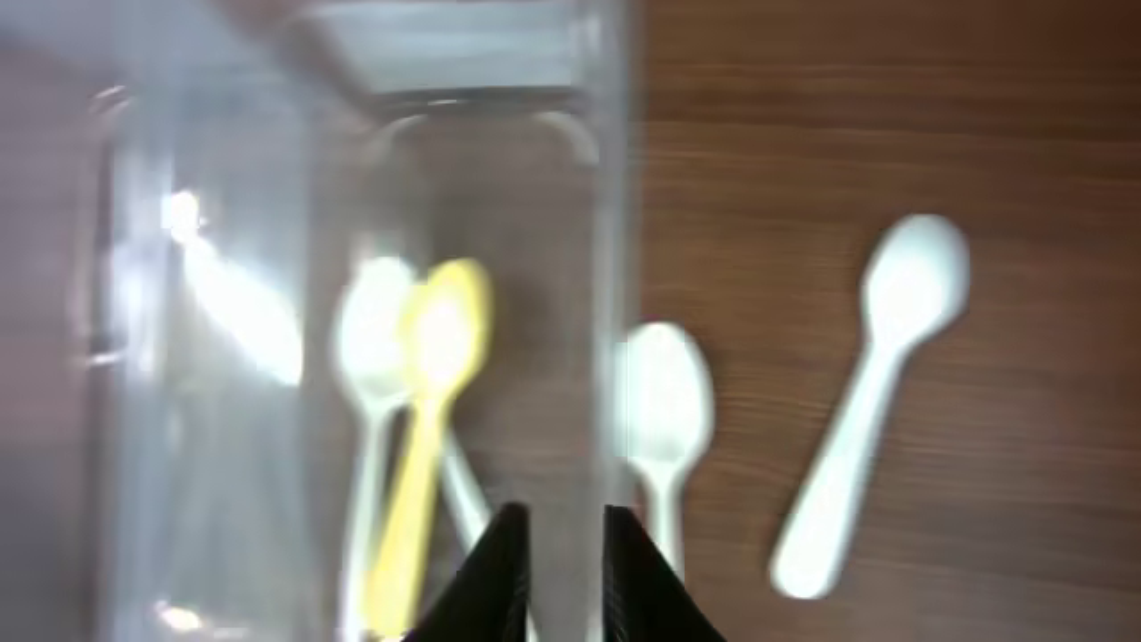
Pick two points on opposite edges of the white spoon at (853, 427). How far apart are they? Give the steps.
Real size ~ 16.2 cm
Opposite edges: (781, 590), (945, 220)
Size in pixels = sqrt((945 - 781)**2 + (590 - 220)**2) = 405 px
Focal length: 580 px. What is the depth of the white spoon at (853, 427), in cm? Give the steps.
Depth = focal length * real size / size in pixels = 580 * 16.2 / 405 = 23.2 cm
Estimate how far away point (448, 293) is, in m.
0.241
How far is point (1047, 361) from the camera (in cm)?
22.3
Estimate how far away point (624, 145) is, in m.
0.247
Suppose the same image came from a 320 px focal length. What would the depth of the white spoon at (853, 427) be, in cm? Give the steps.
Depth = focal length * real size / size in pixels = 320 * 16.2 / 405 = 12.8 cm
